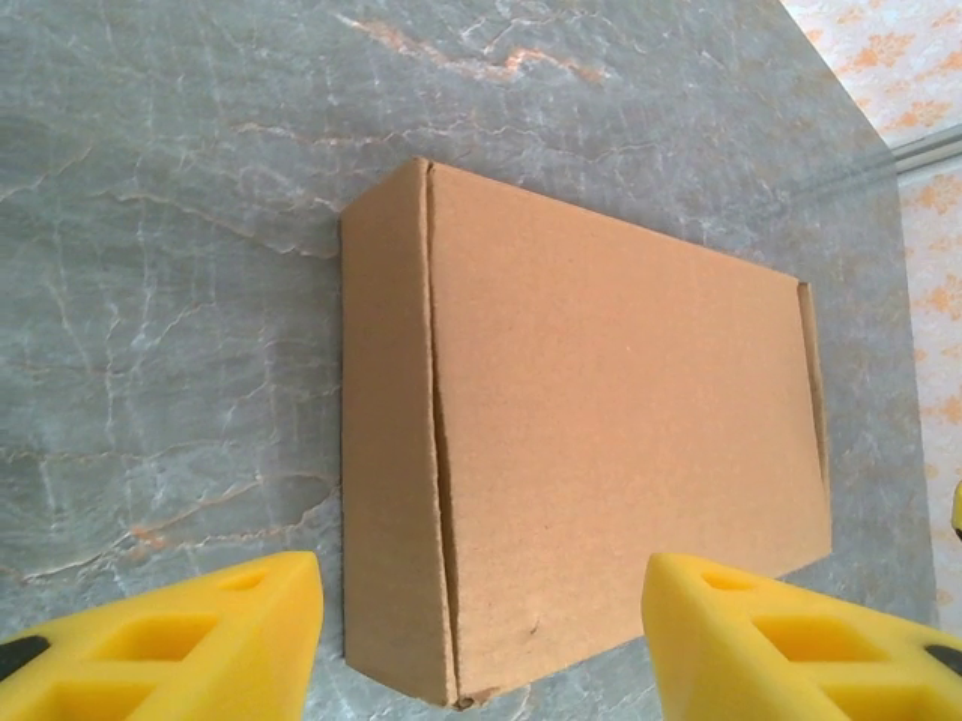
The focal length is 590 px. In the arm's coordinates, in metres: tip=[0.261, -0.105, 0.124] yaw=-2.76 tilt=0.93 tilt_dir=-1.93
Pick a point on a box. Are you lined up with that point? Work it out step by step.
Box: at (602, 466)
Where the gripper would land if lowered vertically: (229, 530)
Offset right in the image: about 0.110 m
Offset up in the image: about 0.018 m
Image right, in the arm's axes = (cos(yaw), sin(yaw)) = (cos(-2.76), sin(-2.76)) = (-0.928, -0.372)
Image up, in the arm's axes = (-sin(yaw), cos(yaw)) = (0.372, -0.928)
Move = offset right * image right + offset up * image up = 0.110 * (-0.928, -0.372) + 0.018 * (0.372, -0.928) = (-0.095, -0.058) m
New position = tip + move = (0.261, -0.105) + (-0.095, -0.058) = (0.166, -0.163) m
Distance to move = sqrt((-0.095)^2 + (-0.058)^2) = 0.111 m
Lined up (within 0.02 m)? 0.111 >= 0.02, so no
